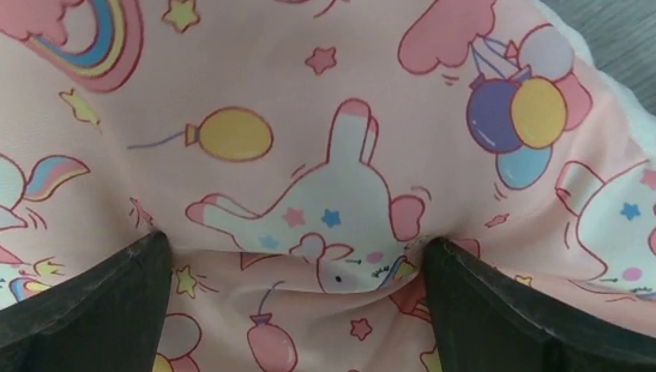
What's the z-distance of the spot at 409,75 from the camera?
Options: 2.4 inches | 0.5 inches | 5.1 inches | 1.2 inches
5.1 inches
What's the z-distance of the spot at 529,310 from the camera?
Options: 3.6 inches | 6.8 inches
3.6 inches
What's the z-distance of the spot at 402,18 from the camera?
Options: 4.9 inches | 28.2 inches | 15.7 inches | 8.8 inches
4.9 inches
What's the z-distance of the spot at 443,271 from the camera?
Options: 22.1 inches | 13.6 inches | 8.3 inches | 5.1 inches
5.1 inches
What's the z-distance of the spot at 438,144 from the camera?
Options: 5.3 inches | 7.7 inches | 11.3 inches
5.3 inches
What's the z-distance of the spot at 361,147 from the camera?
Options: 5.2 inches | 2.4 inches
5.2 inches
